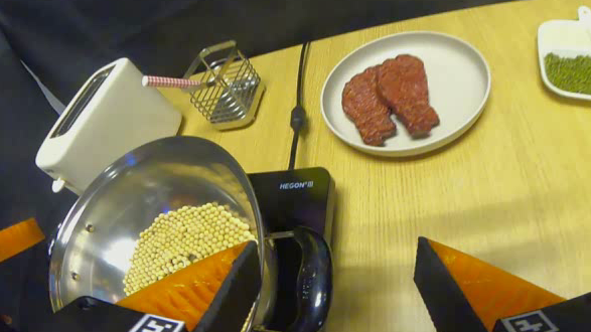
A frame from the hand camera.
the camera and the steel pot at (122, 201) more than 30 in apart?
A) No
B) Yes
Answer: A
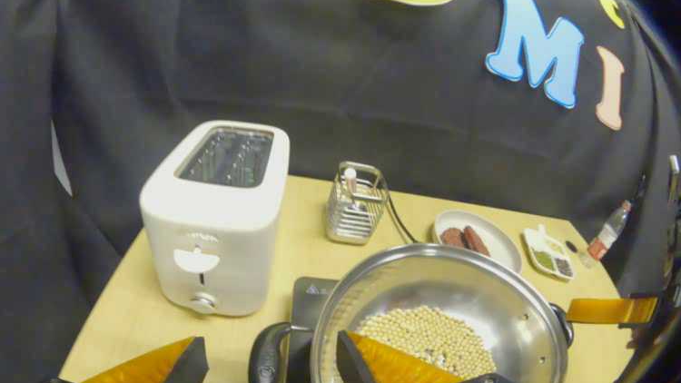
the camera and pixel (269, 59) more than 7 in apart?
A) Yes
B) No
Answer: A
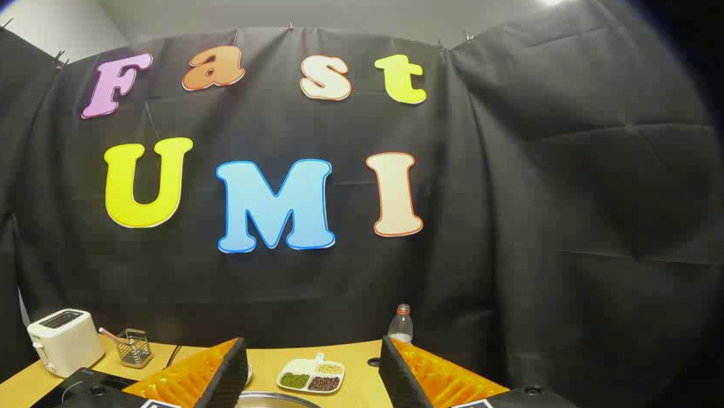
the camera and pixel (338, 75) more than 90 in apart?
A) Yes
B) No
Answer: B
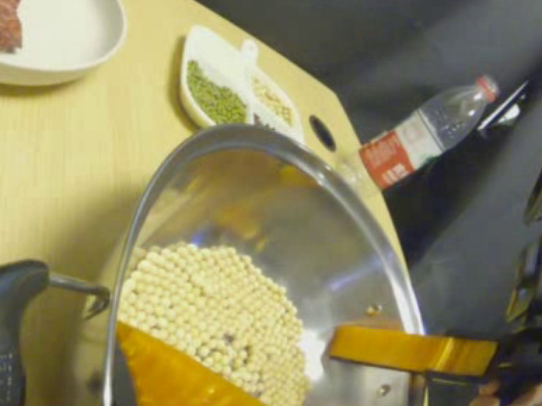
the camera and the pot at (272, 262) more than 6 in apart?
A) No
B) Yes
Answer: B
